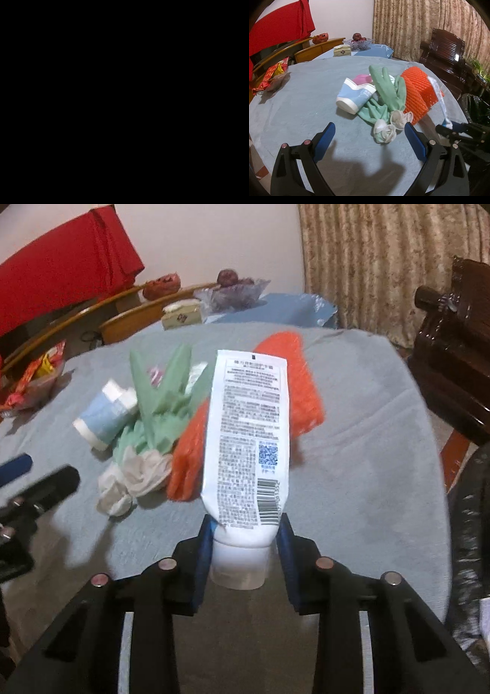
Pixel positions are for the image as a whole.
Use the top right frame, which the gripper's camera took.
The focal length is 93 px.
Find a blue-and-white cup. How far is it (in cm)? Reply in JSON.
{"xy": [354, 96], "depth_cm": 18.1}
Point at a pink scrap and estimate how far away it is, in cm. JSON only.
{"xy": [362, 79], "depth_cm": 24.7}
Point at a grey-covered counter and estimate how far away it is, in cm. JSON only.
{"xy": [302, 93], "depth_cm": 27.3}
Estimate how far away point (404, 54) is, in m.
1.95
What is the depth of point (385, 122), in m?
0.17
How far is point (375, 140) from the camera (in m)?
0.17
